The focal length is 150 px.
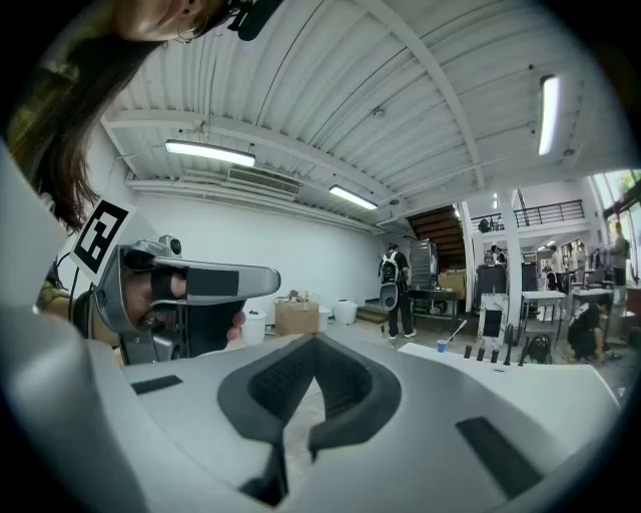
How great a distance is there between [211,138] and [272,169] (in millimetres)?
987

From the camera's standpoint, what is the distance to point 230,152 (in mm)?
1410

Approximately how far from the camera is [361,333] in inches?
106.31

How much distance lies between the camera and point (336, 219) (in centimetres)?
347.3

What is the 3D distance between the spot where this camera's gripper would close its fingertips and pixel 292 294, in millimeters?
3008

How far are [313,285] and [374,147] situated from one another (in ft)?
9.414

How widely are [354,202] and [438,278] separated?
2.475m

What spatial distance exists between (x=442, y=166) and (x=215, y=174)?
376.0 cm

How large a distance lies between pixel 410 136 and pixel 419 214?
8.318 feet

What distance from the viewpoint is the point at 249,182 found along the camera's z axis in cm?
215.2

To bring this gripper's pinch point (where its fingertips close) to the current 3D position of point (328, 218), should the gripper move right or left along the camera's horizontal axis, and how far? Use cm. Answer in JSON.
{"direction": "right", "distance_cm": 24.9}

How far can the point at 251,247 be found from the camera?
2.783m

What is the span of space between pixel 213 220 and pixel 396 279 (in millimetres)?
3366

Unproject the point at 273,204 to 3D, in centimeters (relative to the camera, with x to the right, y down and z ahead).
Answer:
(-81.7, -102.6, 268.7)

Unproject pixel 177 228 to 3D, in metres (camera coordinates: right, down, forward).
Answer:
(-2.467, -0.541, 2.078)

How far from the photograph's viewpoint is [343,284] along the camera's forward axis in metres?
3.922

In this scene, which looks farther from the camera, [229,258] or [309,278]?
[309,278]

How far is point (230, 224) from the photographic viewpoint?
2591mm

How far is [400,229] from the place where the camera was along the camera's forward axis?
4469 mm

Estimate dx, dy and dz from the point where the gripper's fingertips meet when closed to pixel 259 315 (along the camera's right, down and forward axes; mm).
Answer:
(-905, 830, 2126)

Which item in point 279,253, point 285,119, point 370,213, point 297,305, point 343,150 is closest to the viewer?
point 285,119

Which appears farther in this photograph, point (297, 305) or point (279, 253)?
point (279, 253)

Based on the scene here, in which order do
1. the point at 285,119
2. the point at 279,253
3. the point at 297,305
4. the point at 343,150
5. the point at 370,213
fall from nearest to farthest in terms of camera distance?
the point at 285,119
the point at 343,150
the point at 297,305
the point at 279,253
the point at 370,213

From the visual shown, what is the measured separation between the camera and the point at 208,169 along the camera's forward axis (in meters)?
2.025

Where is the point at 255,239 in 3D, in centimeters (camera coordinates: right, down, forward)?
(-121.0, -38.4, 283.4)

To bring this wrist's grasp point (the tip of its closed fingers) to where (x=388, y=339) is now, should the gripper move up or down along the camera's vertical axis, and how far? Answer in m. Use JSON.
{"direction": "down", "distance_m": 1.358}
